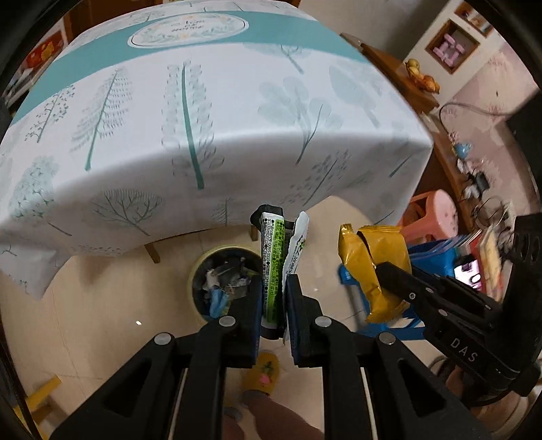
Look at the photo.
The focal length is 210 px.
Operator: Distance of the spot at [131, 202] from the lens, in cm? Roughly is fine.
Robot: 15cm
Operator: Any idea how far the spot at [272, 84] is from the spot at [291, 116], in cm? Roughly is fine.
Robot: 5cm
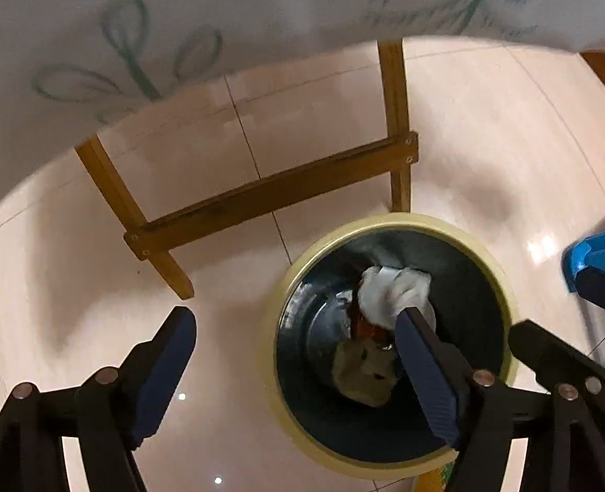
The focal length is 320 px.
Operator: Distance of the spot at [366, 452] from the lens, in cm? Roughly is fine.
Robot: 24cm
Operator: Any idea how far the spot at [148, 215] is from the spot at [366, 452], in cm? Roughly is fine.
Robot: 52cm
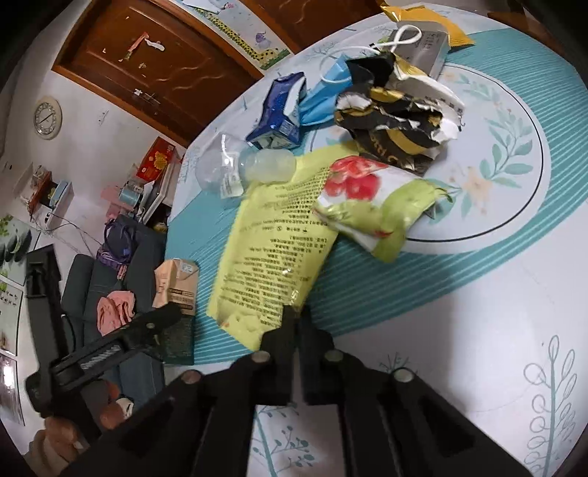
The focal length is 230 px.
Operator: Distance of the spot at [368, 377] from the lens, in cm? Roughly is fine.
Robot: 7cm
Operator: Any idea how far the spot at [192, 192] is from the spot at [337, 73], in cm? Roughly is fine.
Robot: 27cm
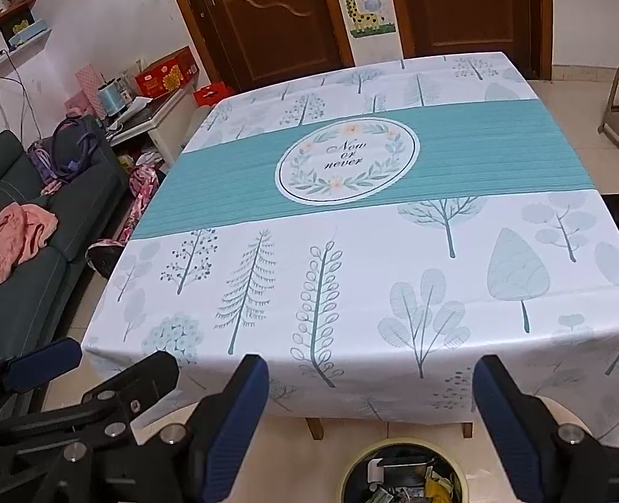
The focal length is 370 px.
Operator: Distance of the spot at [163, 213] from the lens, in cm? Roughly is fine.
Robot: 55cm
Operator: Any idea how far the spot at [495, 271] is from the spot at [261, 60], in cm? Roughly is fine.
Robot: 233cm
